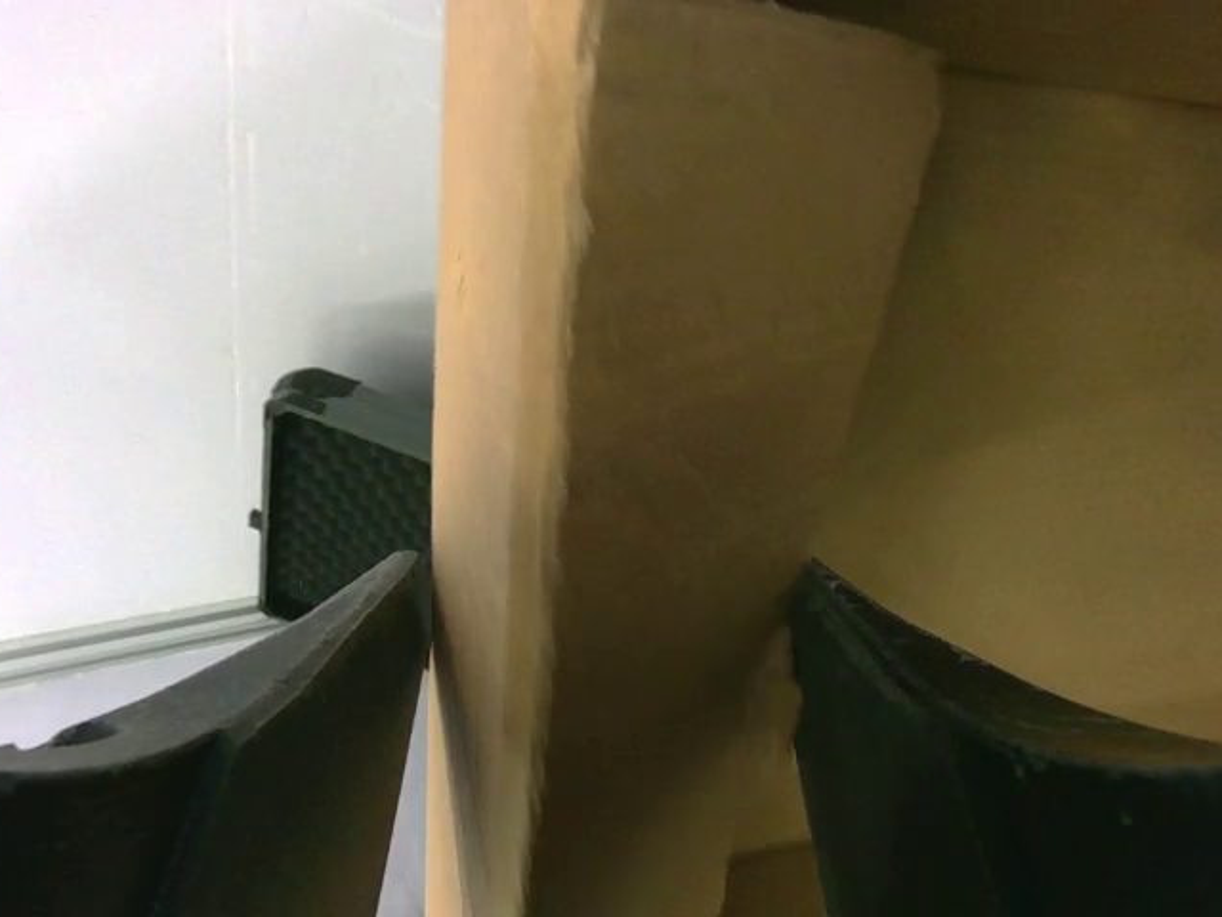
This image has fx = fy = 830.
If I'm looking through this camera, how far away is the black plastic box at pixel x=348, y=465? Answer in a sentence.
The range from the camera to the black plastic box at pixel x=348, y=465 is 0.570 meters.
